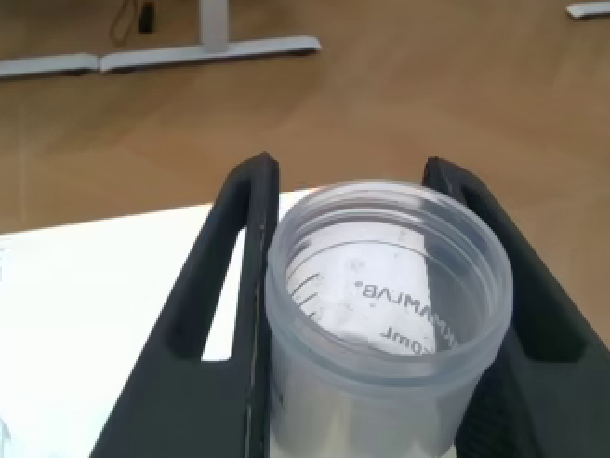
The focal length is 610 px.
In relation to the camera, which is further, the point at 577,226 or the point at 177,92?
the point at 177,92

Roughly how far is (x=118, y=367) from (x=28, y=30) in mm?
1671

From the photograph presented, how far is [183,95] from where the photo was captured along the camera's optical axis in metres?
1.500

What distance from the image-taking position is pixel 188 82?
1543 millimetres

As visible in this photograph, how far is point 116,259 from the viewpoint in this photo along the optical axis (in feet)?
0.908

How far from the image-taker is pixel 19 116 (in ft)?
4.587

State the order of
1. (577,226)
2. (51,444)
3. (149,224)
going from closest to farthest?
(51,444)
(149,224)
(577,226)

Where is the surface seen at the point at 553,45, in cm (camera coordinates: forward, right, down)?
(182.1, 76.0, -56.1)

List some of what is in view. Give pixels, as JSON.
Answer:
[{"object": "clear test tube", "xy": [387, 311]}]

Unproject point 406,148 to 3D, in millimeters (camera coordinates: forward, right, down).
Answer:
(1444, 243, -195)

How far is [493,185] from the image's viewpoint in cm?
138.0

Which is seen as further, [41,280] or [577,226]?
[577,226]

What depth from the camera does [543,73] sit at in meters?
1.714

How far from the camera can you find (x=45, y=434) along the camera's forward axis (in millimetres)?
223

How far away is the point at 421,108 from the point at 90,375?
1.415 m

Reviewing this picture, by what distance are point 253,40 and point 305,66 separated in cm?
18.4

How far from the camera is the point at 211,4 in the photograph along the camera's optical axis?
148.3 cm

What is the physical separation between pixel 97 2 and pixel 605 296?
5.131ft
